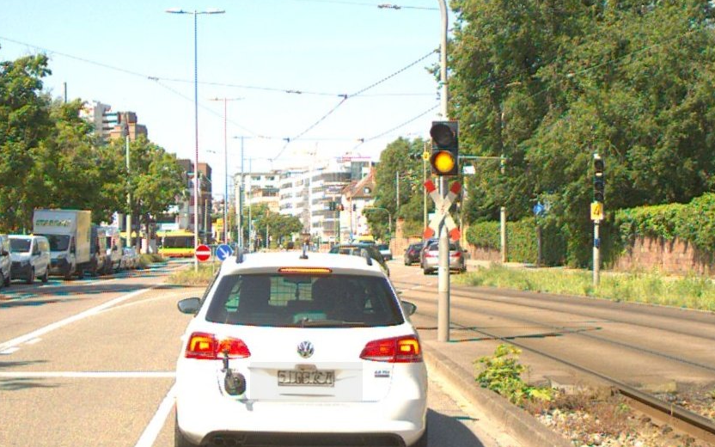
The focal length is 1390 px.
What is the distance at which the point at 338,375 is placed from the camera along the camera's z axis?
8.98 meters

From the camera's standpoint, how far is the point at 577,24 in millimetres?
63347

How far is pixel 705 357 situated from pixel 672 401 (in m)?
3.02

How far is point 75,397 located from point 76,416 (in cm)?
168

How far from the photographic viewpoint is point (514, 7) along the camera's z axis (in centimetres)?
6355

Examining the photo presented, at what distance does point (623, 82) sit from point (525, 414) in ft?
164

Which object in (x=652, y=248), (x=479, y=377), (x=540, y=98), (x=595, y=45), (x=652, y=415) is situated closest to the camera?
(x=652, y=415)

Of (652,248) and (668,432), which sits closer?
(668,432)

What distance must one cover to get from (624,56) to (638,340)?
46579 millimetres

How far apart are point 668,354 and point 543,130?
148 ft

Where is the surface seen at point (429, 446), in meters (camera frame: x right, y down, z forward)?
(0.49, 1.47, 9.57)

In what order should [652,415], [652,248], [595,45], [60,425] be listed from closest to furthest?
[60,425], [652,415], [652,248], [595,45]

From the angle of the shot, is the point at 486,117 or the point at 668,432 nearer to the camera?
the point at 668,432

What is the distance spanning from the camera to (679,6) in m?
56.8

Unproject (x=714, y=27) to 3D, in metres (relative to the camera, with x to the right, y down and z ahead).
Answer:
(15.09, -7.86, 59.66)

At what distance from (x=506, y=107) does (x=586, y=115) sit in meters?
6.91

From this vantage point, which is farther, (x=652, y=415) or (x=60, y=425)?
(x=652, y=415)

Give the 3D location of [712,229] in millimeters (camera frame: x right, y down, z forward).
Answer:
(11518, 189, 45597)

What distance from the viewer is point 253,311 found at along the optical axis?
8.98 meters

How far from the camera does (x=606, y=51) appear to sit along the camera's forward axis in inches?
2345

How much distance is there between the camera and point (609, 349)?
60.4 ft

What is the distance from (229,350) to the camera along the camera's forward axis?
9.12 metres

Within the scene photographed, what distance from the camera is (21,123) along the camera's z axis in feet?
200
